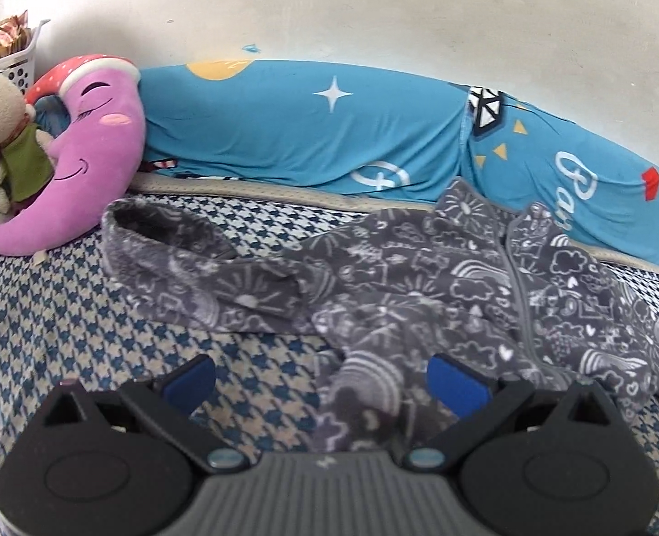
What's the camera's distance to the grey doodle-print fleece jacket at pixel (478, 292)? The depth at the grey doodle-print fleece jacket at pixel (478, 292) is 29.5 cm.
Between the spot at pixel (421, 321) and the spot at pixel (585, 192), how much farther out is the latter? The range offset of the spot at pixel (585, 192) beyond the spot at pixel (421, 321) is 16.5 cm.
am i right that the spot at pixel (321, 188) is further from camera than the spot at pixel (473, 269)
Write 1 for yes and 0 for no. 1
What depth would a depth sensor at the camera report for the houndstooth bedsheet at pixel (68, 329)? From where the picture was taken, the houndstooth bedsheet at pixel (68, 329) is about 25.1 cm away.
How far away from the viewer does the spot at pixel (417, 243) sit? The estimated depth of the spot at pixel (417, 243) from the camera is 34.6 cm.
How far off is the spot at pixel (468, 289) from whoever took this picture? The spot at pixel (468, 289) sits 29.8 cm from the camera.
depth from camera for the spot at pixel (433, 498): The spot at pixel (433, 498) appears at a camera distance of 4.6 cm.
